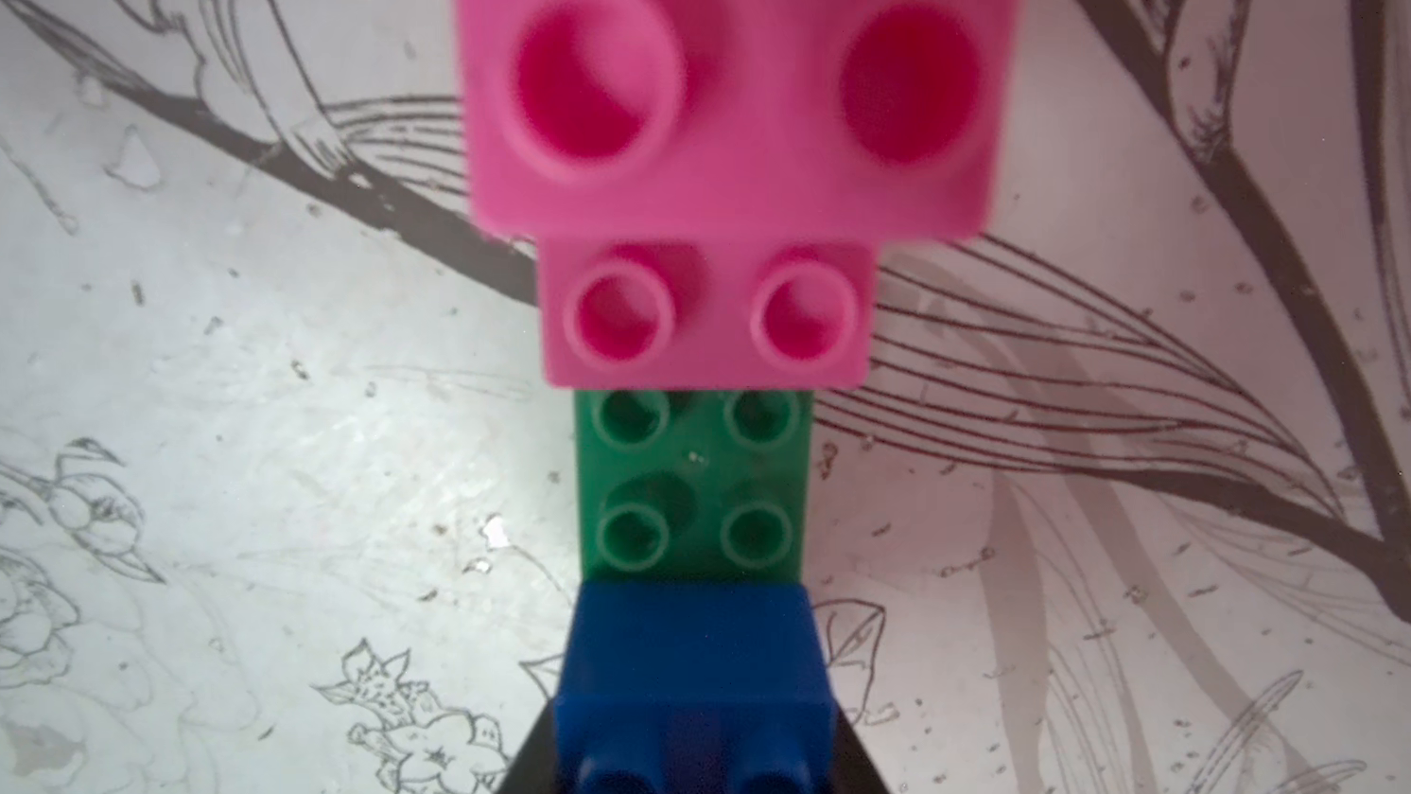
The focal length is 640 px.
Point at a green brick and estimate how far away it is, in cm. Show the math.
Location: (663, 479)
Opposite edges: (579, 486), (805, 486)
Apparent size = 805 - 579 = 226 px
True size ≈ 3.0 cm
Depth = focal length * true size / apparent size = 640 * 3.0 / 226 = 8.5 cm
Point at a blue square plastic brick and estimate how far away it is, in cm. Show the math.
Location: (695, 707)
Opposite edges: (554, 703), (835, 706)
Apparent size = sqrt((835 - 554)^2 + (706 - 703)^2) = 281 px
True size ≈ 3.1 cm
Depth = focal length * true size / apparent size = 640 * 3.1 / 281 = 7.1 cm
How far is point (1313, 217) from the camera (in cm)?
10.0
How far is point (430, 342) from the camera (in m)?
0.099
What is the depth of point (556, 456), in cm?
10.6
